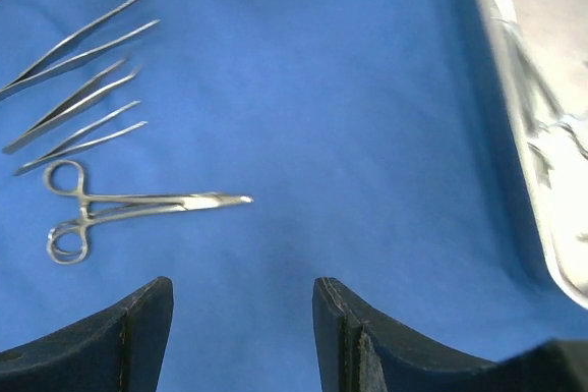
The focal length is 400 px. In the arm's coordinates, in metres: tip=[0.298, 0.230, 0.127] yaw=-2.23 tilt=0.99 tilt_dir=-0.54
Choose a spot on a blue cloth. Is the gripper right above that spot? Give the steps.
Blue cloth: pixel (317, 103)
Spot straight below the gripper: (272, 282)
Error right in the image: about 0.029 m
Error up in the image: about 0.111 m
Image right, in the arm's axes = (cos(yaw), sin(yaw)) = (cos(-2.23), sin(-2.23)) = (-0.612, -0.790)
Image up, in the arm's axes = (-sin(yaw), cos(yaw)) = (0.790, -0.612)
Move = error right * image right + error up * image up = 0.029 * (-0.612, -0.790) + 0.111 * (0.790, -0.612) = (0.070, -0.091) m
Goal = tip + move = (0.298, 0.230) + (0.070, -0.091) = (0.368, 0.139) m
Length of the move = sqrt(0.070^2 + (-0.091)^2) = 0.115 m
Lined up (within 0.02 m)? 0.115 >= 0.02, so no
